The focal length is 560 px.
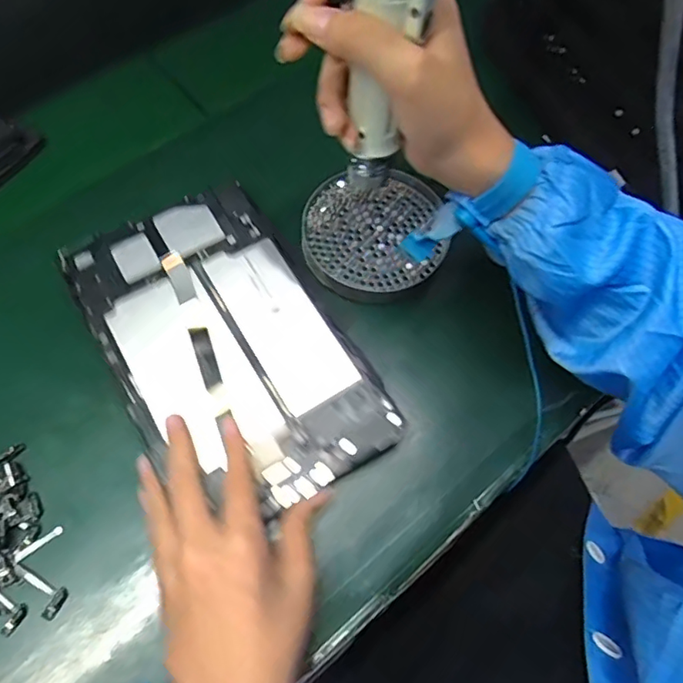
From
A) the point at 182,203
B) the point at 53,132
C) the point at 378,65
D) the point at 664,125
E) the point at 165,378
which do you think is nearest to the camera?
the point at 378,65

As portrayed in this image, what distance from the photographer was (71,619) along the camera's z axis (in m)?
0.34

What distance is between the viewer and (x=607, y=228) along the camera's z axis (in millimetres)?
331

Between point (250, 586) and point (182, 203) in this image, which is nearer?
point (250, 586)

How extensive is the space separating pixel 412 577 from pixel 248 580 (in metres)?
0.12

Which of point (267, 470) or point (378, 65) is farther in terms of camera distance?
point (267, 470)

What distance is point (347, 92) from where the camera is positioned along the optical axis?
0.31 m

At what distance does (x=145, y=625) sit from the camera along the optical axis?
337 mm

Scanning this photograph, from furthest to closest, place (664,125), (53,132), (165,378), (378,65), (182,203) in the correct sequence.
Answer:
(53,132)
(182,203)
(165,378)
(664,125)
(378,65)

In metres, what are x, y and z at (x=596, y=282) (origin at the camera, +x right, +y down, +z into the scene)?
(0.144, -0.034, 0.318)

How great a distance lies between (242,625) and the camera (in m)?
0.28

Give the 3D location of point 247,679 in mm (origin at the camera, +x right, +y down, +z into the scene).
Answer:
(-45, 162, 268)

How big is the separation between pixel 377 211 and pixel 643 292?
204 millimetres

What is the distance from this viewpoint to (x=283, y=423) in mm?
363

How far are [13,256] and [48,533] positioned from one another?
0.717 ft

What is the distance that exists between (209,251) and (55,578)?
24.0cm

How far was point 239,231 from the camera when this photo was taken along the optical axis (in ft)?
1.38

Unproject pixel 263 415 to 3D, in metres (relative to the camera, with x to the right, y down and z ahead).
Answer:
(-0.051, 0.049, 0.366)

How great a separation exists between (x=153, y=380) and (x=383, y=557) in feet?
0.63

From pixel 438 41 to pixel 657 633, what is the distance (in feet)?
1.07

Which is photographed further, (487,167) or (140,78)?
(140,78)

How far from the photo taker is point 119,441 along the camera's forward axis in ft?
1.24

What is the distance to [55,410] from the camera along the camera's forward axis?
0.39 metres
